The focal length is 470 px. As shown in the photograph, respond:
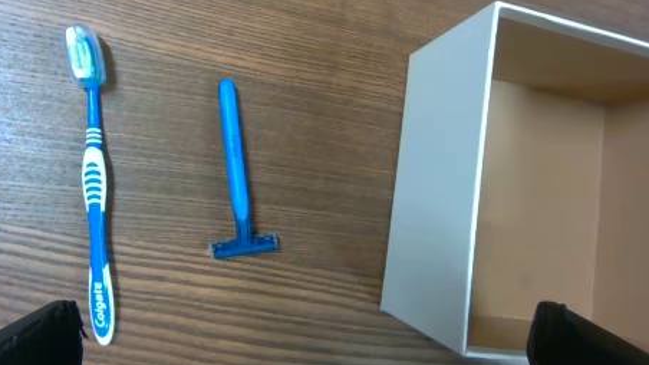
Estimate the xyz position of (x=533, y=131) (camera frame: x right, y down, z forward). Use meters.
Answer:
(0.165, -0.041, 0.371)

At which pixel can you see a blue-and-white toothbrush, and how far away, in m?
[95, 180], 0.270 m

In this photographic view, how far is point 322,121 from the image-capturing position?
1.062 ft

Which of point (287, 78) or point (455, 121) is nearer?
point (455, 121)

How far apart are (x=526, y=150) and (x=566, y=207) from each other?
0.06 m

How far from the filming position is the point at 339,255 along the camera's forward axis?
323mm

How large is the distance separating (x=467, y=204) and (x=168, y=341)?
0.20 metres

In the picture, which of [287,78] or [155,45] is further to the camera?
[287,78]

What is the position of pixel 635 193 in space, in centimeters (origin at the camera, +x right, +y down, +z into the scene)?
(23.5, 0.8, 35.9)

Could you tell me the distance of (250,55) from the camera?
31.1 centimetres

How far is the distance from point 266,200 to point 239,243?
0.114ft

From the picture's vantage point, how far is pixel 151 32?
0.29 metres

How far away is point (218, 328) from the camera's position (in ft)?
0.98

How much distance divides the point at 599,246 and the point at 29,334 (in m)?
0.41

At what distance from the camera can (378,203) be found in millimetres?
333

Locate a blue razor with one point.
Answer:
(231, 173)

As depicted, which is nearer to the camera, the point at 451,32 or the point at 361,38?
the point at 451,32

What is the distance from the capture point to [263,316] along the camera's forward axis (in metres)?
0.31

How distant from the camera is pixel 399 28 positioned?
34.4 cm
